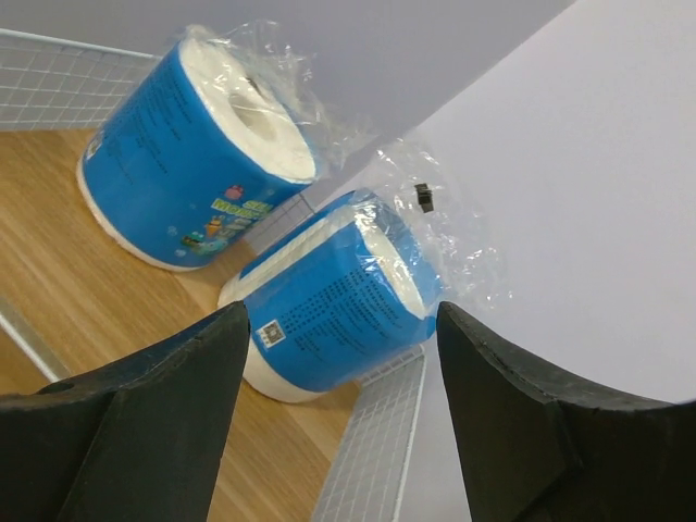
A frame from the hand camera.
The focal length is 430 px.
closest between point (154,39) and point (126,470) = Point (126,470).
point (317,422) depth = 309 millimeters.
camera-nearest of point (69,102) and point (479,176) = Point (69,102).
point (548,42) ↔ point (374,410) distance = 366 millimeters.
point (374,410) z-depth = 332 millimeters.
depth to point (548,42) = 397 millimeters.
line length point (69,102) to point (317,422) = 264 millimeters.
